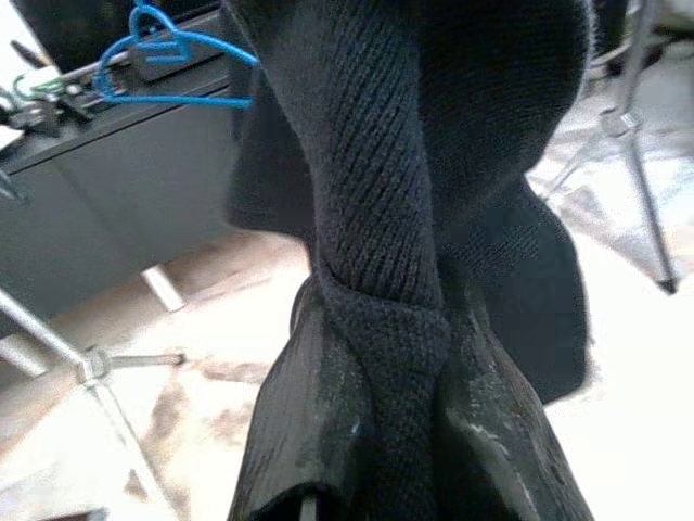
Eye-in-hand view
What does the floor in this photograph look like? The floor is pale and brightly lit, with mottled brownish and greyish patches.
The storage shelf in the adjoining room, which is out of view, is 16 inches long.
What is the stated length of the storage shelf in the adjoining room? 16 inches
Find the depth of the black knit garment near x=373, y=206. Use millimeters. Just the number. 59
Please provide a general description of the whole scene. A dark knitted textile is held between two black gripper fingers and hangs in the centre of the view. Behind it are a dark grey piece of furniture with assorted items on top, and metal legs standing on a pale floor. A blue item is also visible near the furniture.
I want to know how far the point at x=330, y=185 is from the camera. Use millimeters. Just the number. 61
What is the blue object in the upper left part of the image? It is a blue clothes hanger.
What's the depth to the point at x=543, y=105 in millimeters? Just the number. 74
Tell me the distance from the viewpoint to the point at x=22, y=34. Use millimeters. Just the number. 1004
